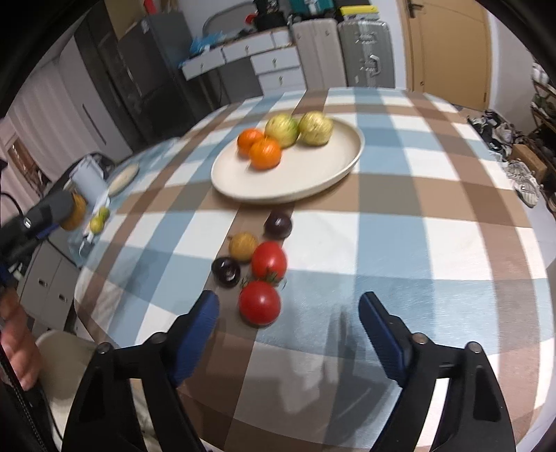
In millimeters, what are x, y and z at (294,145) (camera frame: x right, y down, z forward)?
(10, -143, 302)

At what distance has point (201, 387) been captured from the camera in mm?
134

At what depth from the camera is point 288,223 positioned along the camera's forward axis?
198mm

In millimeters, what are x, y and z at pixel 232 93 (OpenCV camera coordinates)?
(-678, -1790, 2089)

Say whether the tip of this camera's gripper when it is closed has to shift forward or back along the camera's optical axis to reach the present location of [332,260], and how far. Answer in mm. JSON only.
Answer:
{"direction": "forward", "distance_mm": 51}

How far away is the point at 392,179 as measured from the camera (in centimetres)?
22.2

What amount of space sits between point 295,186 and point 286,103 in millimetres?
357

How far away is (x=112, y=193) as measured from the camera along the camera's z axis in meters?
0.721

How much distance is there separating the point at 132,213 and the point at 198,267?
0.831 feet

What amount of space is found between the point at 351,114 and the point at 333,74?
1.400m

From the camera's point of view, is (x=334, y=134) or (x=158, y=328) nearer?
(x=158, y=328)

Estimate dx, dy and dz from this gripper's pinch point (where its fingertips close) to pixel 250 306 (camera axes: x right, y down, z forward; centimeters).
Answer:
(-2.8, 1.1, 1.7)

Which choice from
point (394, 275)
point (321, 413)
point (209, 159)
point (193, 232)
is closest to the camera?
point (321, 413)

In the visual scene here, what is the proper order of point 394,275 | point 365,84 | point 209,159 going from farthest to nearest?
point 365,84, point 209,159, point 394,275

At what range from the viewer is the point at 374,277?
0.529 feet

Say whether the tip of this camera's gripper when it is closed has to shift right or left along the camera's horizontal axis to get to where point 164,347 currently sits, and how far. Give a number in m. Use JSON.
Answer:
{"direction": "left", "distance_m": 0.050}

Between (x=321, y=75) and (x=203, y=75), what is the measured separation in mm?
1382

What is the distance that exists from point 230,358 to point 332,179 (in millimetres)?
189

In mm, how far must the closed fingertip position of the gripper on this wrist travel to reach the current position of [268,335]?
47

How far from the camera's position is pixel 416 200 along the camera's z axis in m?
0.196

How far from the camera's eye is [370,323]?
96 mm

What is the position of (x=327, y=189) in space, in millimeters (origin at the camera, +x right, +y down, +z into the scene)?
(44, -57, 234)

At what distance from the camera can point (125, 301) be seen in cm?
20.6

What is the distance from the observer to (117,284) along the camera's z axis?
228 mm

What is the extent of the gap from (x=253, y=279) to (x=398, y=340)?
0.451 feet

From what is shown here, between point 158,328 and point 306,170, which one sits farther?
point 306,170

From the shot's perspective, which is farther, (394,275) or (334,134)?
(334,134)
